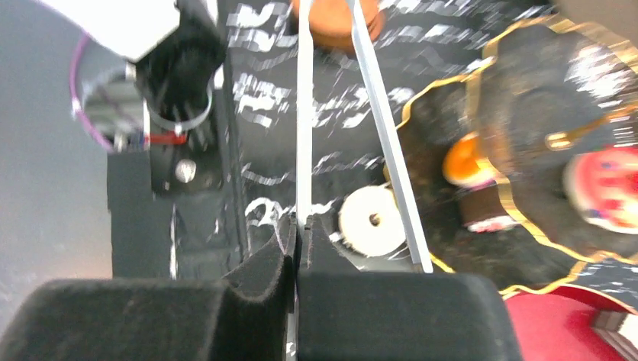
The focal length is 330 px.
Estimate the distance from the camera to point (484,30).
48.0 cm

Estimate how far from the lens point (144,73) is.
25.6 cm

Let me know the depth of point (324,168).
37.4 cm

Now find how far point (144,73) is from point (13,146).
19.7 cm

From the camera, how far is point (192,233)?
33.1 cm

